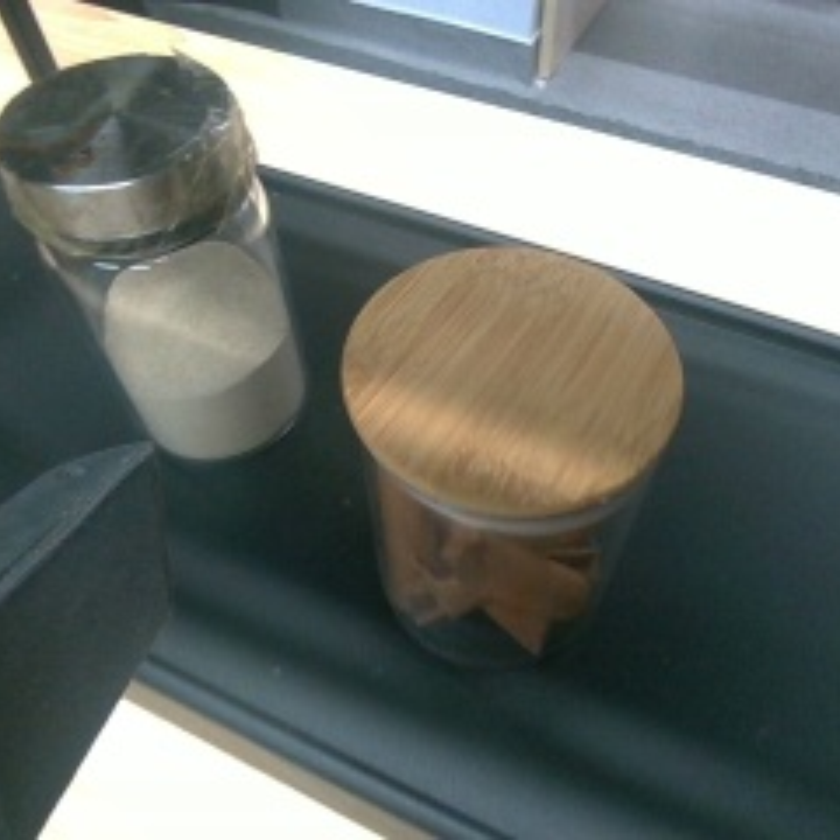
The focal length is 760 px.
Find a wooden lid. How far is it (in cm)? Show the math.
Location: (512, 376)
Edge pixels: (348, 383), (680, 383)
Apparent size = 680 - 348 = 332 px
Physical size: about 6.5 cm
Depth = focal length * physical size / apparent size = 760 * 6.5 / 332 = 14.9 cm
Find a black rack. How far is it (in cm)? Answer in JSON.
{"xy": [789, 698], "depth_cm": 20.0}
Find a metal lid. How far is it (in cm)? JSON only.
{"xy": [124, 152], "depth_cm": 16.4}
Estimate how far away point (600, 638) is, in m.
0.209
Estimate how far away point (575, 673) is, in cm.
20.4
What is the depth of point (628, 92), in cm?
132.5
